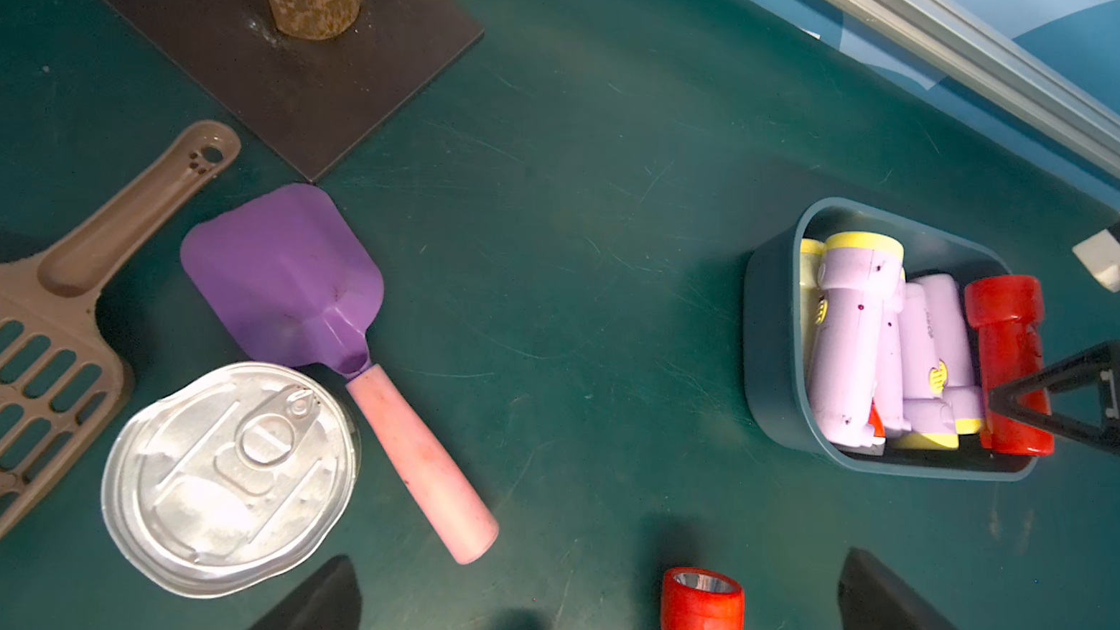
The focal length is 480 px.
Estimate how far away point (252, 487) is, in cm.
17.8
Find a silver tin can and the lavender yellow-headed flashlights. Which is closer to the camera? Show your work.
Silver tin can: at (230, 475), depth ≈ 17.6 cm
Lavender yellow-headed flashlights: at (848, 335), depth ≈ 29.2 cm
Comparison: 17.6 < 29.2
Closer: silver tin can
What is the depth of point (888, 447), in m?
0.349
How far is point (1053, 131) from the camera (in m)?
0.480
